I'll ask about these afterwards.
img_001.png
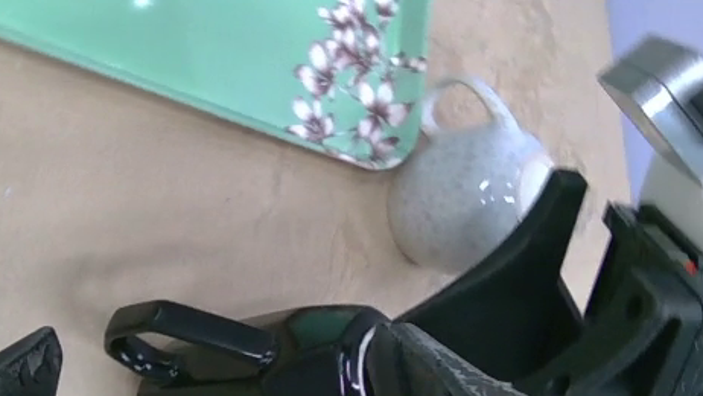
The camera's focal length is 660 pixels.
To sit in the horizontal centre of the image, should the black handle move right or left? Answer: right
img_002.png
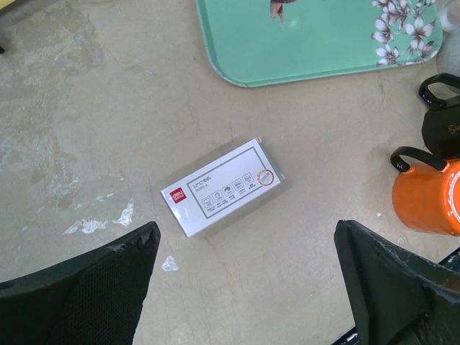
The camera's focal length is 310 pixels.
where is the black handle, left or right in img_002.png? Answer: right
